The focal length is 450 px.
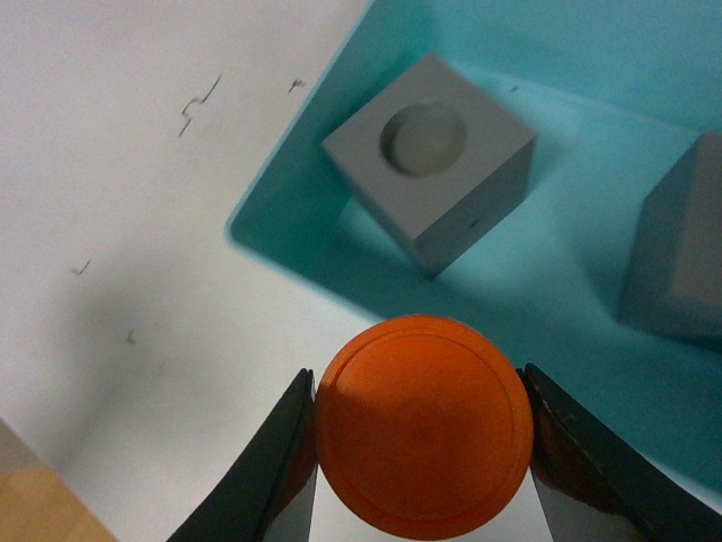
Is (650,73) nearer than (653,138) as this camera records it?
Yes

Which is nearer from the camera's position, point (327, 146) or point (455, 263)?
point (327, 146)

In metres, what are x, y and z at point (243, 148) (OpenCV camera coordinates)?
(-0.104, -0.111, 0.390)

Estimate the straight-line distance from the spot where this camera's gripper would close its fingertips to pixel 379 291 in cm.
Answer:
21.9

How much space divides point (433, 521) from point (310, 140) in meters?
0.231

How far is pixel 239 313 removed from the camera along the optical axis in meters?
0.340

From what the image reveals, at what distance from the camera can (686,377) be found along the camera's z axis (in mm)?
263

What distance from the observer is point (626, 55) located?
282 millimetres

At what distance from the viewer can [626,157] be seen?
31.1cm

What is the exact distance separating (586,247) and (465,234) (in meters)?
0.085

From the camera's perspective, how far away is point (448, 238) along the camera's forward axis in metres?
0.275

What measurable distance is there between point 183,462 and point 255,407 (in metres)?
0.065

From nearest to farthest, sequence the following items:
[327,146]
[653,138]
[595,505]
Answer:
[595,505]
[327,146]
[653,138]

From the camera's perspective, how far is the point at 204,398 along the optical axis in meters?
0.327

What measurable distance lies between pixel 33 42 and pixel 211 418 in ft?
1.582

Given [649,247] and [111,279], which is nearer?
[649,247]

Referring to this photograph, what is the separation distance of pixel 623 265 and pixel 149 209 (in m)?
0.375

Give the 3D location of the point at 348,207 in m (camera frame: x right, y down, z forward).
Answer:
(-0.011, -0.053, 0.342)

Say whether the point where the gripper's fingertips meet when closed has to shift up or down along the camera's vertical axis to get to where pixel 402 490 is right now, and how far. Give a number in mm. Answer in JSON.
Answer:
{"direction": "down", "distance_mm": 20}

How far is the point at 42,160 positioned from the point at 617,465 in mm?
535

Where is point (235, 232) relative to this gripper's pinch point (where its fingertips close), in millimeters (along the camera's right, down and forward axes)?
(-78, -47, 148)

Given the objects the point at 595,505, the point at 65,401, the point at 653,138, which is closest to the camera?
the point at 595,505

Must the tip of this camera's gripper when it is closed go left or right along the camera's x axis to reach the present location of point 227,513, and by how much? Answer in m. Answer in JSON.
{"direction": "left", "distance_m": 0.027}

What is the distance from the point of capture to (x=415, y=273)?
31.8 centimetres

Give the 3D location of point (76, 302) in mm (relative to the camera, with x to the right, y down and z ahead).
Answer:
(-244, 22, 380)

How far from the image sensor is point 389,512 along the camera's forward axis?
0.089m

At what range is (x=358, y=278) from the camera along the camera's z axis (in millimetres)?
325
